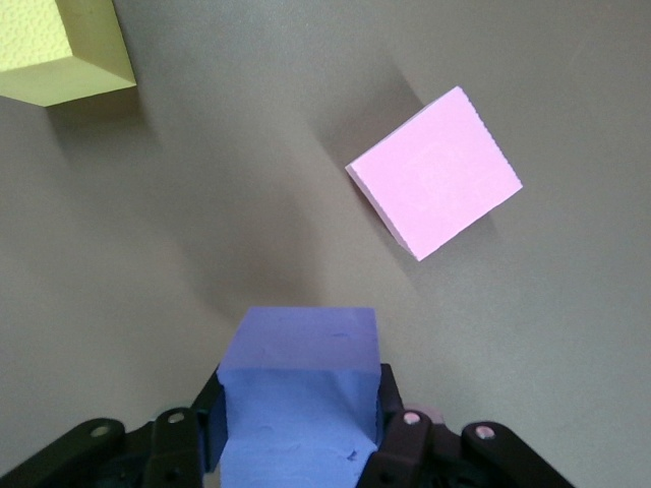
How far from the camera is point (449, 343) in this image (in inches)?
10.59

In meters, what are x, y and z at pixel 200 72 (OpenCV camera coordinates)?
(-0.078, -0.107, 0.239)

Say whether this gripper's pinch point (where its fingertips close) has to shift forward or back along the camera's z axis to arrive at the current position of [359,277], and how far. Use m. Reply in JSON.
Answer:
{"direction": "forward", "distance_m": 0.097}

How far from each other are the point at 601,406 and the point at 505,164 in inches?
8.13

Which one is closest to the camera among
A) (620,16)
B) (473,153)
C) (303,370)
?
(303,370)

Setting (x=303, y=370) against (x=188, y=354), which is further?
(x=188, y=354)

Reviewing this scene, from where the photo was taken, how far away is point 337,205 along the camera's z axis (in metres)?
0.253

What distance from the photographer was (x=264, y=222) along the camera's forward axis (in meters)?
0.254

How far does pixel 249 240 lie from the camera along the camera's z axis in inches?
10.10

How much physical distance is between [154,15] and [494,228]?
248 mm

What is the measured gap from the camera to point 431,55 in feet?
0.777

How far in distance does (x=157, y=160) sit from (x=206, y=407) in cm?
17.7

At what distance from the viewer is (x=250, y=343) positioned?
0.151m

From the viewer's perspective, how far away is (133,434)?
115mm

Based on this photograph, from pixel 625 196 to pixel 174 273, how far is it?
0.976 feet

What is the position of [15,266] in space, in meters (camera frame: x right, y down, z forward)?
(-0.208, 0.012, 0.259)

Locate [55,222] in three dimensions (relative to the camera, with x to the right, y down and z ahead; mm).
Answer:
(-178, -17, 254)

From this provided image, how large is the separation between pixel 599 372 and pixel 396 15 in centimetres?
27.3

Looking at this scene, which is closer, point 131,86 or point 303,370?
point 303,370

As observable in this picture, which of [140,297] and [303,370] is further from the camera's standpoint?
[140,297]

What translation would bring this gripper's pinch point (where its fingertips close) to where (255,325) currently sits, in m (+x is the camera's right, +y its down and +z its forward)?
(-0.020, -0.030, 0.001)

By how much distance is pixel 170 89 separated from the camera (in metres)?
0.241

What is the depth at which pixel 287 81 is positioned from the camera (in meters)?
0.240

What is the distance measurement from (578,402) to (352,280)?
18.4cm

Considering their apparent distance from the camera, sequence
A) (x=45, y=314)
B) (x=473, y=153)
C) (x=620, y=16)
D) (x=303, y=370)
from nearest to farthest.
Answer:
1. (x=303, y=370)
2. (x=473, y=153)
3. (x=620, y=16)
4. (x=45, y=314)

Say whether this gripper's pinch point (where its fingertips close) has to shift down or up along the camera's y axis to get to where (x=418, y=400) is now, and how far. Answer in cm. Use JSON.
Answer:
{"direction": "down", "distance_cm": 4.4}

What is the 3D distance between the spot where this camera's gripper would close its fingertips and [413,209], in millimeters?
101
